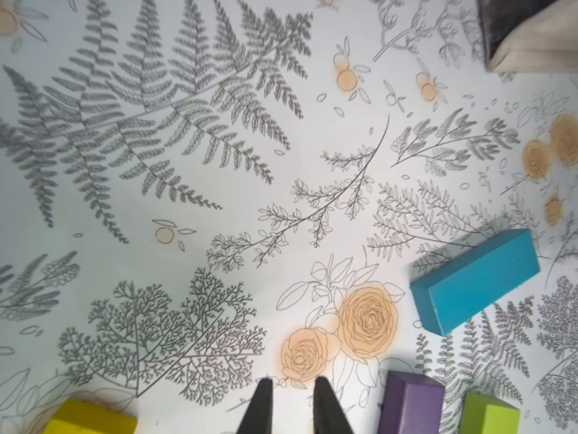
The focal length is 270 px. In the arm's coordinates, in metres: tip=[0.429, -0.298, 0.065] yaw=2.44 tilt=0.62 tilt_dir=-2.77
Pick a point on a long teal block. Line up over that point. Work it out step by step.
Long teal block: pixel (470, 283)
Going straight down, the gripper lands at: (261, 351)
Gap right in the picture ~ 0.122 m
Gap up in the picture ~ 0.030 m
Picture right, in the arm's axes = (cos(yaw), sin(yaw)) = (cos(2.44), sin(2.44)) = (-0.764, 0.645)
Picture up, in the arm's axes = (-sin(yaw), cos(yaw)) = (-0.645, -0.764)
Move = gap right * picture right + gap up * picture up = 0.122 * (-0.764, 0.645) + 0.030 * (-0.645, -0.764) = (-0.113, 0.056) m
Goal = tip + move = (0.429, -0.298) + (-0.113, 0.056) = (0.316, -0.242) m
Length of the move = sqrt((-0.113)**2 + 0.056**2) = 0.126 m
Already lined up (within 0.02 m)? 0.126 >= 0.02, so no
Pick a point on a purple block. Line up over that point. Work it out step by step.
Purple block: pixel (409, 426)
Going straight down, the gripper lands at: (261, 351)
Gap right in the picture ~ 0.078 m
Gap up in the picture ~ -0.041 m
Picture right, in the arm's axes = (cos(yaw), sin(yaw)) = (cos(2.44), sin(2.44)) = (-0.764, 0.645)
Picture up, in the arm's axes = (-sin(yaw), cos(yaw)) = (-0.645, -0.764)
Move = gap right * picture right + gap up * picture up = 0.078 * (-0.764, 0.645) + (-0.041) * (-0.645, -0.764) = (-0.033, 0.082) m
Goal = tip + move = (0.429, -0.298) + (-0.033, 0.082) = (0.396, -0.216) m
Length of the move = sqrt((-0.033)**2 + 0.082**2) = 0.088 m
Already lined up (within 0.02 m)? 0.088 >= 0.02, so no
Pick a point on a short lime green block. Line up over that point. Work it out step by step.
Short lime green block: pixel (491, 416)
Going straight down, the gripper lands at: (261, 351)
Gap right in the picture ~ 0.137 m
Gap up in the picture ~ -0.046 m
Picture right, in the arm's axes = (cos(yaw), sin(yaw)) = (cos(2.44), sin(2.44)) = (-0.764, 0.645)
Picture up, in the arm's axes = (-sin(yaw), cos(yaw)) = (-0.645, -0.764)
Move = gap right * picture right + gap up * picture up = 0.137 * (-0.764, 0.645) + (-0.046) * (-0.645, -0.764) = (-0.075, 0.124) m
Goal = tip + move = (0.429, -0.298) + (-0.075, 0.124) = (0.354, -0.174) m
Length of the move = sqrt((-0.075)**2 + 0.124**2) = 0.145 m
Already lined up (within 0.02 m)? 0.145 >= 0.02, so no
